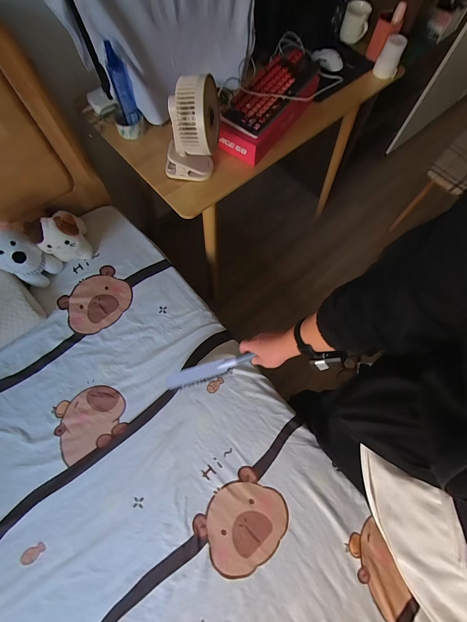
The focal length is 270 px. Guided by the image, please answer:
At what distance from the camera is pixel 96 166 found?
1028 mm

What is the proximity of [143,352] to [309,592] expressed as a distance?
0.732 metres

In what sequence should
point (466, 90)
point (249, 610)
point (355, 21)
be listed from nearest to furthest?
1. point (249, 610)
2. point (355, 21)
3. point (466, 90)

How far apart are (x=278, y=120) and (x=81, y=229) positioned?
0.705 meters

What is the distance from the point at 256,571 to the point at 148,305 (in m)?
0.760

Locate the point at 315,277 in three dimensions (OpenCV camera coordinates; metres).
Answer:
(0.412, -0.170, 1.361)

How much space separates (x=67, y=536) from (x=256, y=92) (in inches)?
48.72

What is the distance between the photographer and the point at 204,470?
2.400 feet

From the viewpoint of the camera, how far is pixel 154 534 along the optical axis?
2.234 ft

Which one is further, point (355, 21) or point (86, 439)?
point (355, 21)

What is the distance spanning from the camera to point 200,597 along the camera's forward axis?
63.5cm

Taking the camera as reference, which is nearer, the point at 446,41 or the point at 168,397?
the point at 168,397

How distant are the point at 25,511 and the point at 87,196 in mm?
918

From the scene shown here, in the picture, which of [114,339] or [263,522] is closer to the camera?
[263,522]

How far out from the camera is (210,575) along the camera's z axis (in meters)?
0.649

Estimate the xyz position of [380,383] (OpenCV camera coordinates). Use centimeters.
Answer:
(22.0, 10.9, 40.5)

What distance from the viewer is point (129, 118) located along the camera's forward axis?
74.3 centimetres

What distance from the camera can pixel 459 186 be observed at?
109.1 cm

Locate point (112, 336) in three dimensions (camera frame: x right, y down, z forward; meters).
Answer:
(-0.377, 0.079, 0.845)

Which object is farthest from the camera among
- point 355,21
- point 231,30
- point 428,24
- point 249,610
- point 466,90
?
point 466,90

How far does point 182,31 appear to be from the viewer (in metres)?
0.693

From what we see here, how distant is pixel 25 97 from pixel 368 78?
1011 millimetres

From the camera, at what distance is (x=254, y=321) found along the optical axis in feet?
4.760
